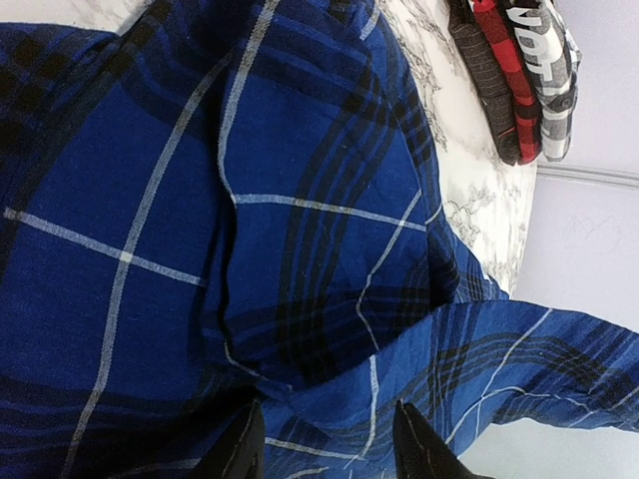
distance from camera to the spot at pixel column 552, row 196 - 75cm
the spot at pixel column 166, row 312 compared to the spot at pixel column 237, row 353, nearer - The spot at pixel column 166, row 312
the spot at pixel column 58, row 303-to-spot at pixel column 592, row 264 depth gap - 56cm
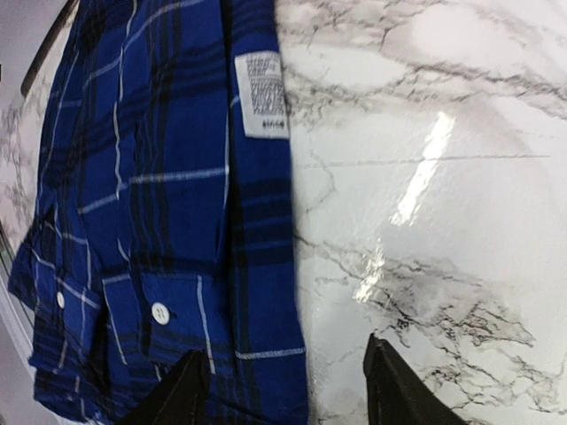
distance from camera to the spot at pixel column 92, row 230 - 18cm
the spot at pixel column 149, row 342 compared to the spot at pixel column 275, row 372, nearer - The spot at pixel column 275, row 372
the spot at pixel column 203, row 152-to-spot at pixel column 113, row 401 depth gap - 3cm
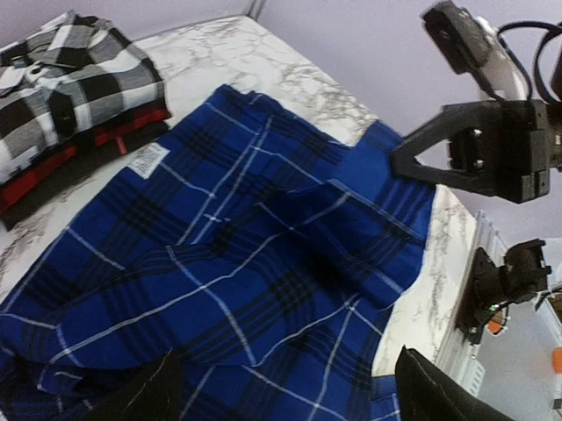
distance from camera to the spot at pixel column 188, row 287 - 24cm
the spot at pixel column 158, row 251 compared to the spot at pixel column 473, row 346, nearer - The spot at pixel column 158, row 251
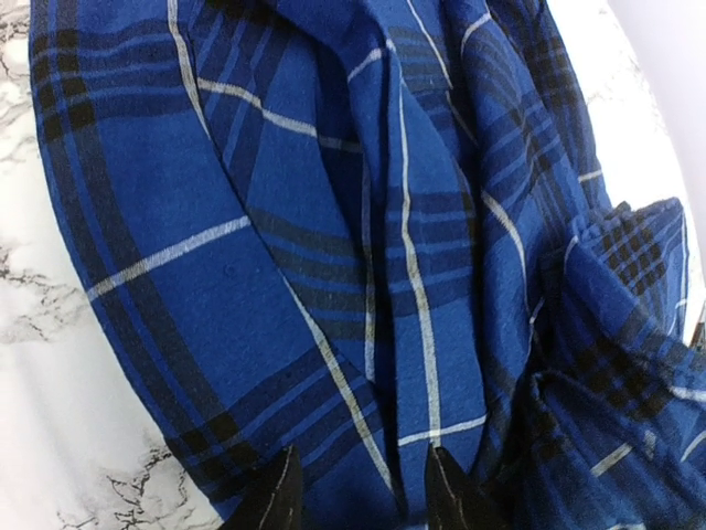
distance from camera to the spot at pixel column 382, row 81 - 10cm
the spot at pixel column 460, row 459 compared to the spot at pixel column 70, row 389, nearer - The spot at pixel column 70, row 389
